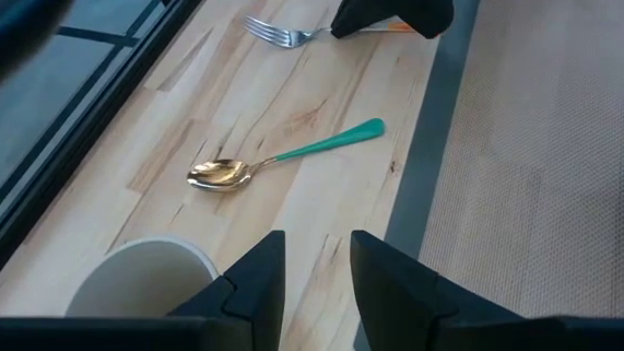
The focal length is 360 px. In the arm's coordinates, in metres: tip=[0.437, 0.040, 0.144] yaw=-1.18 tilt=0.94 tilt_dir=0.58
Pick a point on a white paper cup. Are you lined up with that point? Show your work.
White paper cup: pixel (157, 270)
Going straight down, the gripper lands at: (362, 335)
Gap right in the image ≈ -0.095 m
Gap up in the image ≈ 0.020 m
Image right, in the arm's axes = (cos(yaw), sin(yaw)) = (cos(-1.18), sin(-1.18)) = (0.381, -0.925)
Image up, in the arm's axes = (-sin(yaw), cos(yaw)) = (0.925, 0.381)
Move = gap right · image right + gap up · image up = -0.095 · (0.381, -0.925) + 0.020 · (0.925, 0.381) = (-0.018, 0.095) m
Goal = tip + move = (0.437, 0.040) + (-0.018, 0.095) = (0.419, 0.135) m
Length of the move = √((-0.018)² + 0.095²) = 0.097 m
Lined up (within 0.02 m)? 0.097 ≥ 0.02, so no
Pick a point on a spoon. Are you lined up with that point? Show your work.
Spoon: pixel (223, 174)
Going straight down, the gripper lands at: (362, 335)
Gap right in the image ≈ -0.103 m
Gap up in the image ≈ 0.133 m
Image right, in the arm's axes = (cos(yaw), sin(yaw)) = (cos(-1.18), sin(-1.18)) = (0.381, -0.925)
Image up, in the arm's axes = (-sin(yaw), cos(yaw)) = (0.925, 0.381)
Move = gap right · image right + gap up · image up = -0.103 · (0.381, -0.925) + 0.133 · (0.925, 0.381) = (0.084, 0.146) m
Goal = tip + move = (0.437, 0.040) + (0.084, 0.146) = (0.521, 0.186) m
Length of the move = √(0.084² + 0.146²) = 0.168 m
Lined up (within 0.02 m)? 0.168 ≥ 0.02, so no
